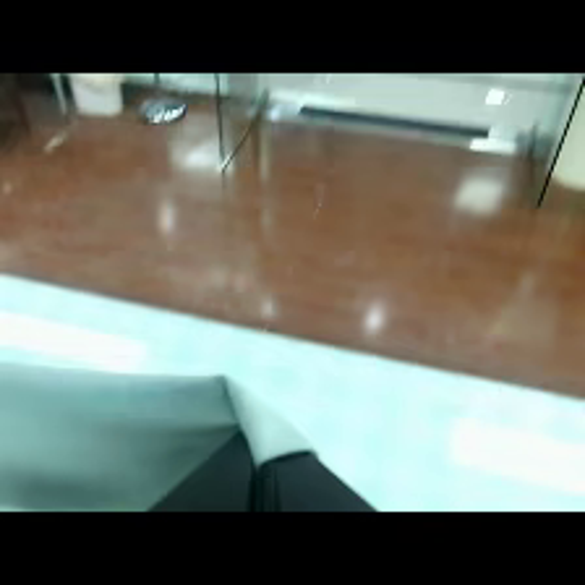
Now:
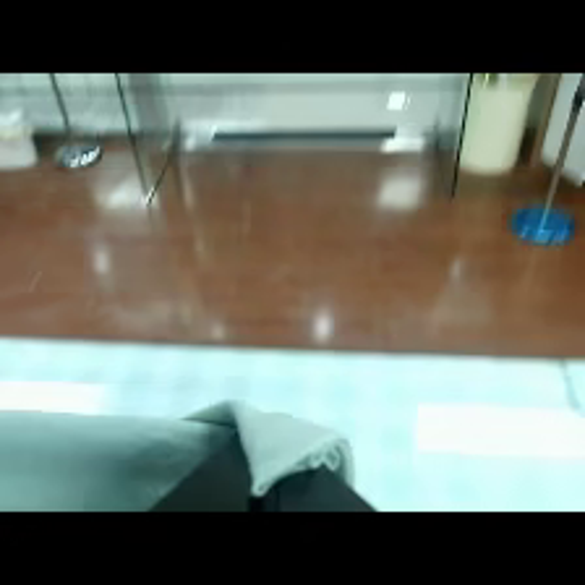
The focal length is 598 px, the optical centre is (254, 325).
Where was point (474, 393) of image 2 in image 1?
[519, 418]
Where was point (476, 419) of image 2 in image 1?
[516, 445]
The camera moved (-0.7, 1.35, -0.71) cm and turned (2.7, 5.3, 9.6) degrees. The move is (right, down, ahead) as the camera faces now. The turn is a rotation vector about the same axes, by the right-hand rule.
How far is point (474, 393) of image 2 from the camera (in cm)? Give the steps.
Same point in image 1: (519, 418)
Lens distortion: small
Corrected for the turn = (519, 418) rotated by (-2.7, -5.3, -9.6) degrees = (471, 403)
Disparity in y = 403 - 393 = 10 px
Pixels from centre = 403 - 325 = 78 px
Depth = (focal length * move down - pixels from centre * move ahead) / disparity = (598 * 1.35 - 78 * (-0.71)) / 10 = (807.3 - (-55.38)) / 10 = 862.68 / 10 = 86.3 cm
